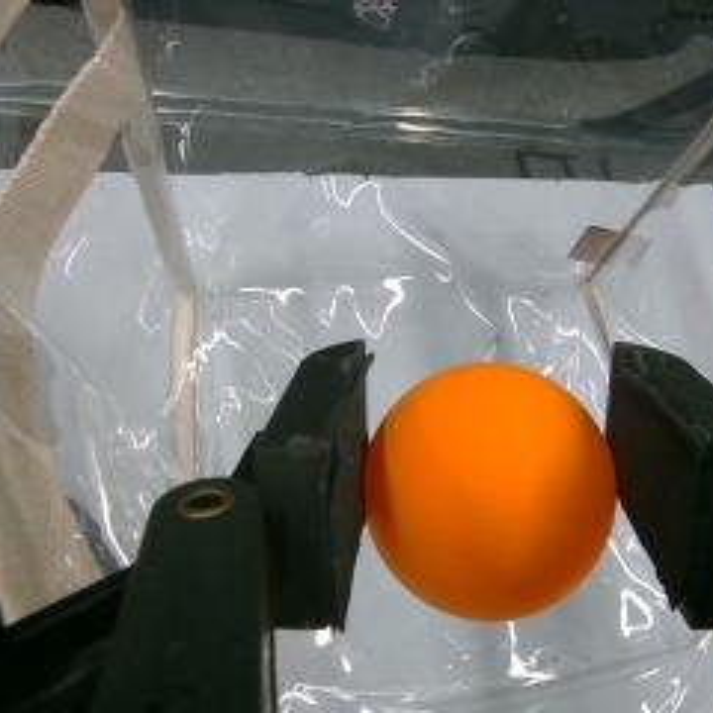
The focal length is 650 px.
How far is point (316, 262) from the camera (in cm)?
34.1
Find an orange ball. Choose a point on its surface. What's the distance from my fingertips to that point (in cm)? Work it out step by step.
Where the fingertips would meet: pixel (486, 393), depth ≈ 11.2 cm
Orange ball: pixel (491, 473), depth ≈ 8.4 cm
Forward = object depth - fingertip depth = 8.4 - 11.2 = -2.8 cm
Right of the fingertips ≈ -0.2 cm
Down from the fingertips ≈ 0.9 cm
Total distance = √(forward² + right² + down²) = √((-2.8)² + (-0.2)² + 0.9²) = 2.9 cm
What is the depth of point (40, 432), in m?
0.107
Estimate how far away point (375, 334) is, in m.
0.332
